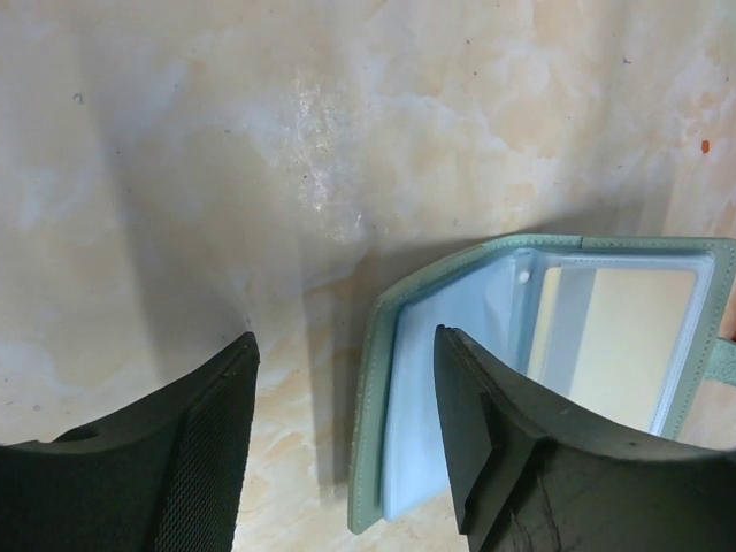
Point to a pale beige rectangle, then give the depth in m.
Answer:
[615, 334], 0.202 m

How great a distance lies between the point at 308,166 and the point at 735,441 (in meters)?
0.413

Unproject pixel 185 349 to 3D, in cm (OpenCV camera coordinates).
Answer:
(-5.3, 2.1, 14.2)

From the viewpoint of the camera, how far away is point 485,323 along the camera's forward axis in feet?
0.610

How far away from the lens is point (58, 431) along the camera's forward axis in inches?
5.23

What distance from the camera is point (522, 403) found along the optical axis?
9.3cm

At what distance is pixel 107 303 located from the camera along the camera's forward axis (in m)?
0.127

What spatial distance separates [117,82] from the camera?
11.1 centimetres

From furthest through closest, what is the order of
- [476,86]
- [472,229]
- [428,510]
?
[428,510] → [472,229] → [476,86]

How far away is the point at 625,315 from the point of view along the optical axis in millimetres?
199

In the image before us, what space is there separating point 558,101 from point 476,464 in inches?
5.16

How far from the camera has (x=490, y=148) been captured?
0.169m

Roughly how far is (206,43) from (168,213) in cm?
4.3

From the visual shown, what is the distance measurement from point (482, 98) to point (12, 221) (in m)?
0.136

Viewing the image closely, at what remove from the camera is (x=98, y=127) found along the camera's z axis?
0.112 m

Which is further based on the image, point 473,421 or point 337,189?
point 337,189

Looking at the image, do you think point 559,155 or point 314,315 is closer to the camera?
point 314,315

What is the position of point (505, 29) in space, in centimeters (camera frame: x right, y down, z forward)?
(4.3, -7.7, 15.5)
